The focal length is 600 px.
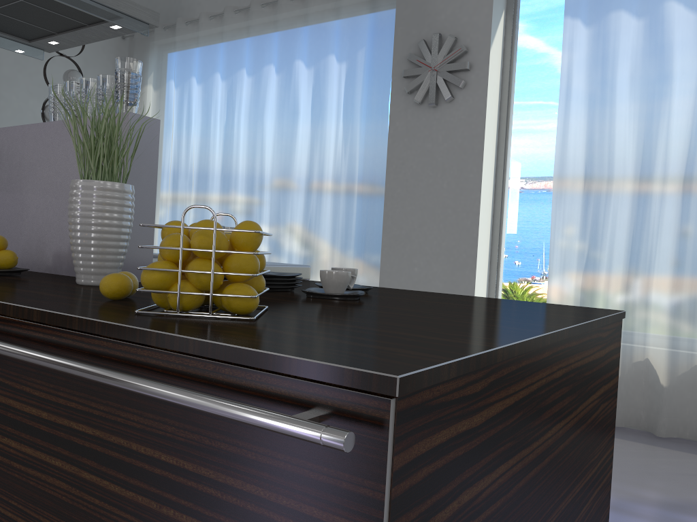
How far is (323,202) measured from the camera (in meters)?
4.91

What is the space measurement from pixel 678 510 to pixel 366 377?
244cm

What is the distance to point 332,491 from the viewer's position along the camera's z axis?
622 millimetres

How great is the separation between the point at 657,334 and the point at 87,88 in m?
3.25

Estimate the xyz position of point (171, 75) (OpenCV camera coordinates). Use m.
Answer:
(-1.75, -1.84, 5.97)

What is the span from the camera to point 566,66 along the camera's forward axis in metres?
3.86

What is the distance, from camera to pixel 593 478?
144 centimetres

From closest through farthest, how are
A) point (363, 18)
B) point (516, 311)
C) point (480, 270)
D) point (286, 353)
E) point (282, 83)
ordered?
point (286, 353) < point (516, 311) < point (480, 270) < point (363, 18) < point (282, 83)

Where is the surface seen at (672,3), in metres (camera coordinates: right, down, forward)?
(1.90, -1.51, 3.53)

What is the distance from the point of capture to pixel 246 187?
17.4ft

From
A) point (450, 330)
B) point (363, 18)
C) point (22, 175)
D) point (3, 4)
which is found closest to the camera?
point (450, 330)

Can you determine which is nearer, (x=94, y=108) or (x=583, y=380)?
(x=583, y=380)

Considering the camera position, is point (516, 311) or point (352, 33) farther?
point (352, 33)

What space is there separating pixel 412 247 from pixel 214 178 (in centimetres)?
222

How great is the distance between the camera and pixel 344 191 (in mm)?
4749

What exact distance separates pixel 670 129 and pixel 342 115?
2.31m

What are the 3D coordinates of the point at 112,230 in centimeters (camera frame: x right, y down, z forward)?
(-55, -7, 141)

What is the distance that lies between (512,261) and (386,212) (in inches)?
38.2

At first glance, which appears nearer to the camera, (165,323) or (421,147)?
(165,323)

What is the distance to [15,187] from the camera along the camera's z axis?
6.16ft

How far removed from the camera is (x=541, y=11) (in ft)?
13.6

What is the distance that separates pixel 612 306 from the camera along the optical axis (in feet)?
12.0

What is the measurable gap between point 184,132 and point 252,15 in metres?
1.28
